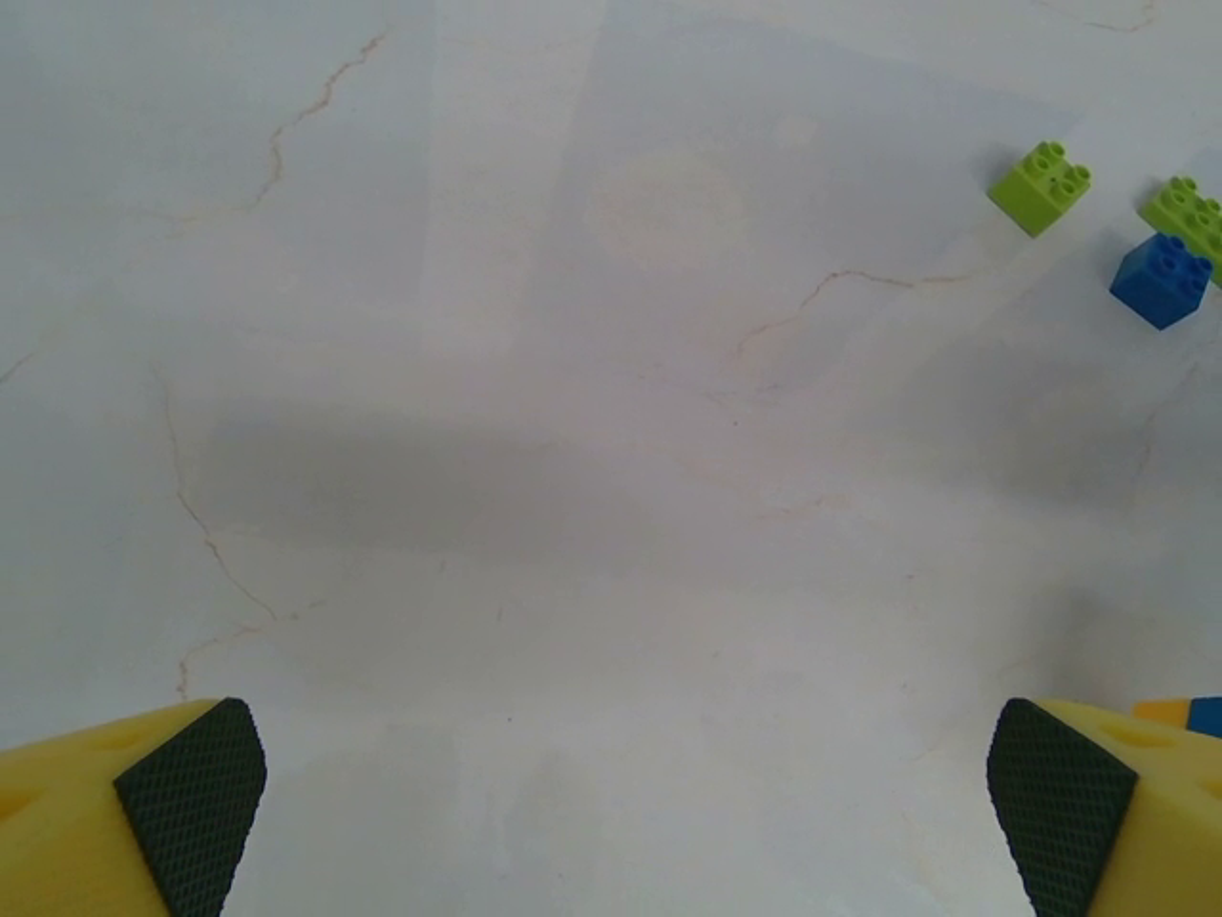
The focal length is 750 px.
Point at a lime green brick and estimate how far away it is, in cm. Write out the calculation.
Location: (1041, 184)
Edges: (1011, 216), (1067, 161)
Size in the image = sqrt((1067 - 1011)^2 + (216 - 161)^2) = 78 px
Real size: about 3.6 cm
Depth = focal length * real size / size in the image = 750 * 3.6 / 78 = 34.6 cm
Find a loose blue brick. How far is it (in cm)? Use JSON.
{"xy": [1161, 279], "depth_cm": 34.0}
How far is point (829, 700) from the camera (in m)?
0.243
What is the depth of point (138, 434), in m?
0.220
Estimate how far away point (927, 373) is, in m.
0.306
